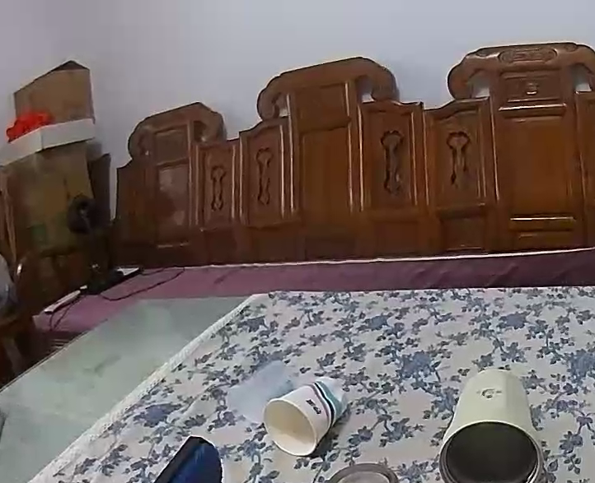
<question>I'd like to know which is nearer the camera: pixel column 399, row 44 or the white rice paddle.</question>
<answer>No white rice paddle in view, so I can't say.</answer>
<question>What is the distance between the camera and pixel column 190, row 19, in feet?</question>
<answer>6.5 feet from the camera.</answer>
